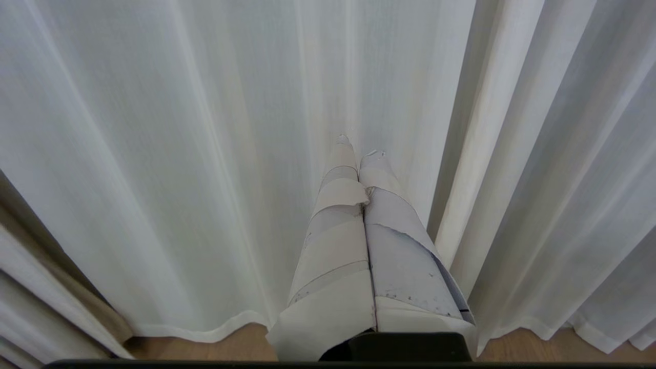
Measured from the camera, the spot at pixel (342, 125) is 58 centimeters away.
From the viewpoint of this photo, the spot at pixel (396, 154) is 62 centimeters away.
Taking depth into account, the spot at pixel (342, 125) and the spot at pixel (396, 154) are 12 centimeters apart.
